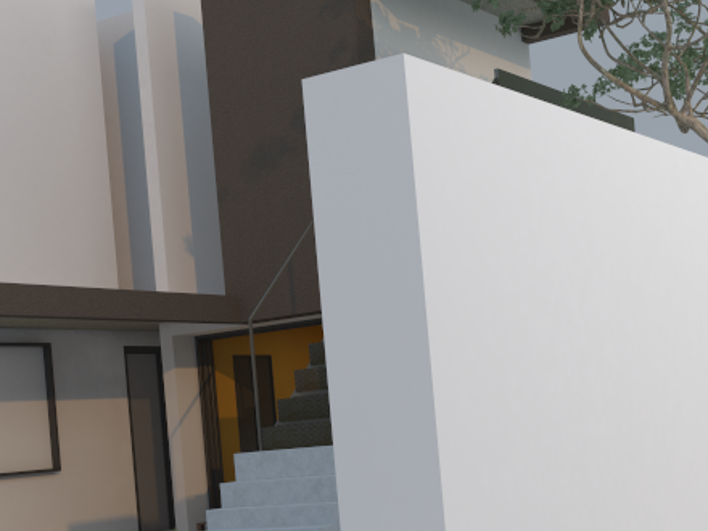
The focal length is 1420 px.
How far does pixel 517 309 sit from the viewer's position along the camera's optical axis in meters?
6.14

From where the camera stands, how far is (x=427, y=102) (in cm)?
571

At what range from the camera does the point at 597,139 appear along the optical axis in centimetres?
712

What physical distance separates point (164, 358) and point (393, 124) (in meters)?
9.41

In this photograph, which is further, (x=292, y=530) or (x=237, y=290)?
(x=237, y=290)

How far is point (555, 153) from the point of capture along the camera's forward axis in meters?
6.68

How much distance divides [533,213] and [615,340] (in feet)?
3.21

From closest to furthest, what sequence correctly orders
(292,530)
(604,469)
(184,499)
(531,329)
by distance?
(531,329) < (604,469) < (292,530) < (184,499)

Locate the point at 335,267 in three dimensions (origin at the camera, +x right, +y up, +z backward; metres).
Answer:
(-0.07, -0.01, -5.72)

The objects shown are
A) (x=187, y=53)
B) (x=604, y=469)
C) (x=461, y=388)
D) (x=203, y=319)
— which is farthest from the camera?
(x=187, y=53)

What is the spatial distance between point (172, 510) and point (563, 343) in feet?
32.0

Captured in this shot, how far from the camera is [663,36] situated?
1302 centimetres

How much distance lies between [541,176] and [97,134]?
9.59 meters

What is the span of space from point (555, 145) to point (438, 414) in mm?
1782

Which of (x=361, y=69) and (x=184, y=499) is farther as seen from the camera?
(x=184, y=499)

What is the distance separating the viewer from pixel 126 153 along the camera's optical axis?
16174mm

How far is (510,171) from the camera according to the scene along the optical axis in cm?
626

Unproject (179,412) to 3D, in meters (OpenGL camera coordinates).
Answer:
(-1.79, -1.51, -14.54)

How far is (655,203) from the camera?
25.2ft

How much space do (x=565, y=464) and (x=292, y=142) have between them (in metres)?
7.62

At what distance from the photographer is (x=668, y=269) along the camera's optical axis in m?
7.72

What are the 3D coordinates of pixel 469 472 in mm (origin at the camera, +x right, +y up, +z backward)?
(458, -821, -5594)

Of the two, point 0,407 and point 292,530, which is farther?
point 0,407
